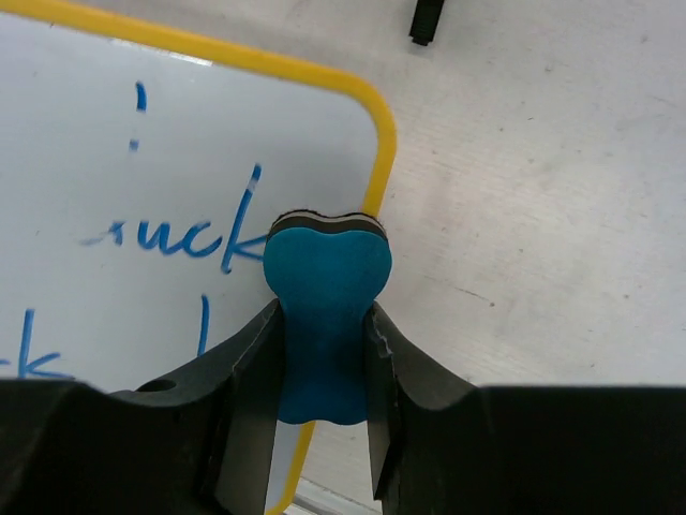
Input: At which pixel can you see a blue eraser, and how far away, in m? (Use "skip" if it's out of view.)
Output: (325,311), 0.128 m
